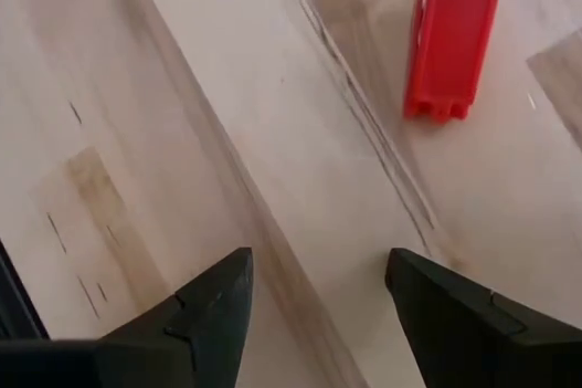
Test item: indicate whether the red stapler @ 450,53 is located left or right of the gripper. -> Horizontally, the red stapler @ 450,53 is offset from the gripper to the right.
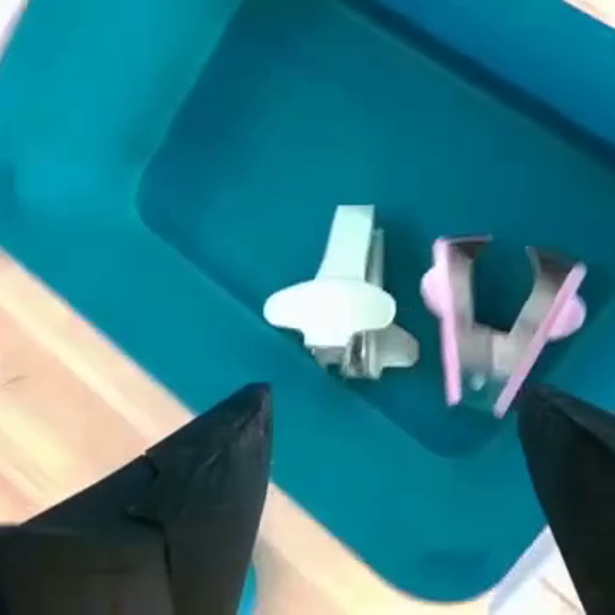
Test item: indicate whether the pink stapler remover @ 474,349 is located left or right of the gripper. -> Horizontally, the pink stapler remover @ 474,349 is offset from the gripper to the right.
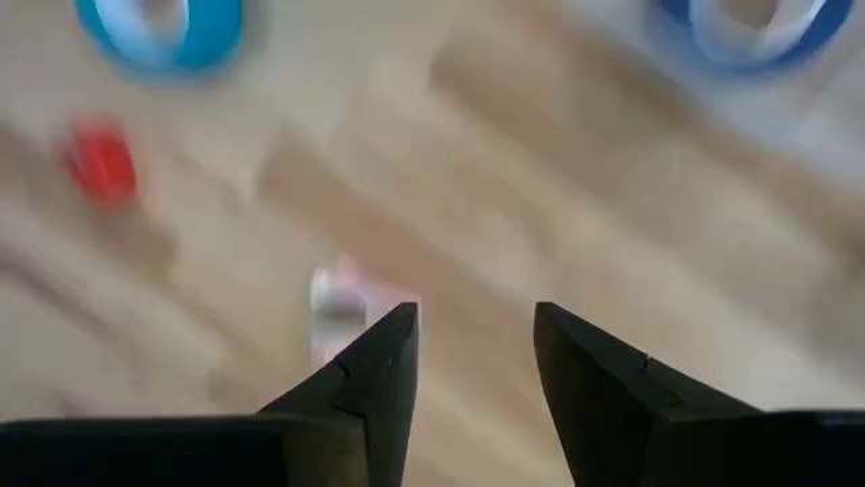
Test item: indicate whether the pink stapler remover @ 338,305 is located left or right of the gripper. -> Horizontally, the pink stapler remover @ 338,305 is offset from the gripper to the left.
